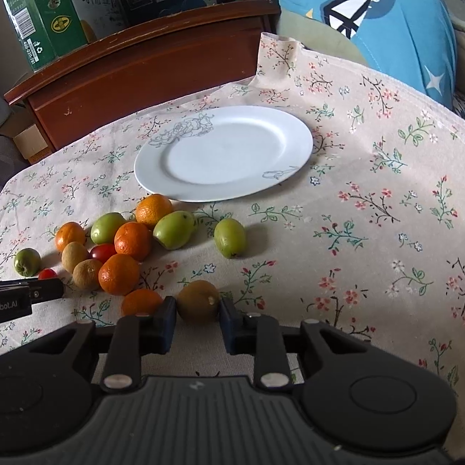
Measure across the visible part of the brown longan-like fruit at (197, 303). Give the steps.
Physical span ≈ 2.3 cm
Endpoints: (196, 323), (199, 280)
Apparent span = √((199 − 196)² + (323 − 280)²) = 43 px
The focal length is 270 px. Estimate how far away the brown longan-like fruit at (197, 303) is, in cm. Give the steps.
Depth = focal length × physical span / apparent span = 270 × 2.3 / 43 = 14.4 cm
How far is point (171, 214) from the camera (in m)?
0.21
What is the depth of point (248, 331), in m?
0.10
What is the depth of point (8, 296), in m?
0.13
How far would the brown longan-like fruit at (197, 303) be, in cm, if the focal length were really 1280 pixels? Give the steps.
Depth = focal length × physical span / apparent span = 1280 × 2.3 / 43 = 68.5 cm
